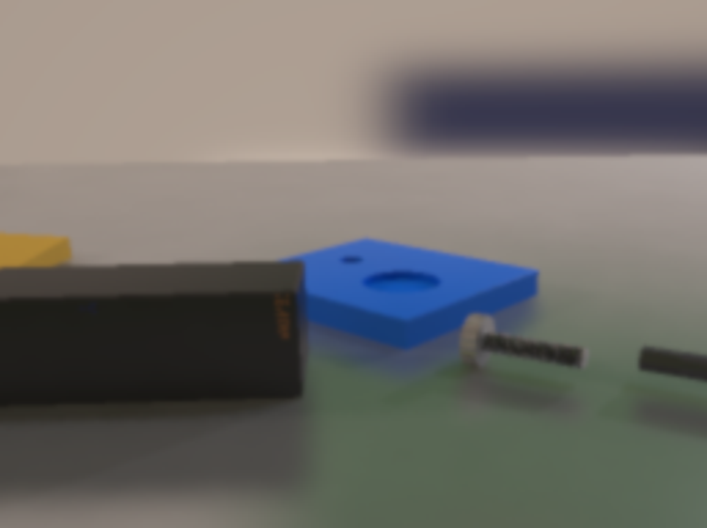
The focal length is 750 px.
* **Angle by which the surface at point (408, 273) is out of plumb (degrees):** 83 deg
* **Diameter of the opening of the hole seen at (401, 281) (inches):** 1.1 inches
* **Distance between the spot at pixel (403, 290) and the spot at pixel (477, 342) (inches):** 2.4 inches
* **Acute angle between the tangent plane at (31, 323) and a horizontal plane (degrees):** 90 deg
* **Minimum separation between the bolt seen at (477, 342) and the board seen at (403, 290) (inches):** 0.7 inches
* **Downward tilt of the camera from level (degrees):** 14 deg
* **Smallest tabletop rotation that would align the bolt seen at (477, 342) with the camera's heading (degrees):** 58 deg
